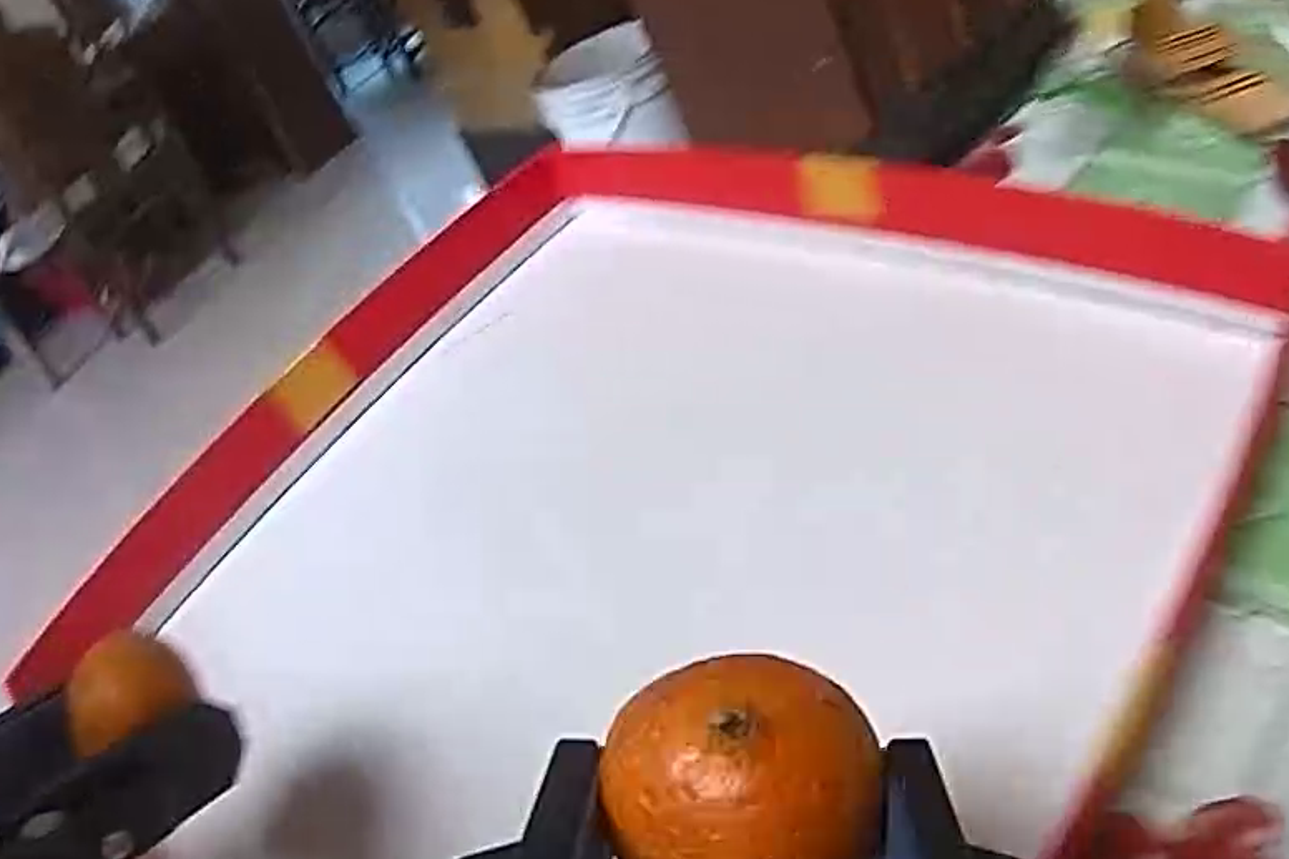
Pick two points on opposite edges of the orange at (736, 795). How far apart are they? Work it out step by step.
Physical size ≈ 3.1 cm
Edges: (600, 795), (881, 795)
Size in pixels = 881 - 600 = 281 px
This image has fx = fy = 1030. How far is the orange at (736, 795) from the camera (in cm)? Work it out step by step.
Distance = focal length * physical size / size in pixels = 1030 * 3.1 / 281 = 11.4 cm
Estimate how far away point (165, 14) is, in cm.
296.8
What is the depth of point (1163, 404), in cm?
22.0
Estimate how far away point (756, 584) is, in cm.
22.1
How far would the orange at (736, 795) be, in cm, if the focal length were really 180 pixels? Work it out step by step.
Distance = focal length * physical size / size in pixels = 180 * 3.1 / 281 = 2.0 cm
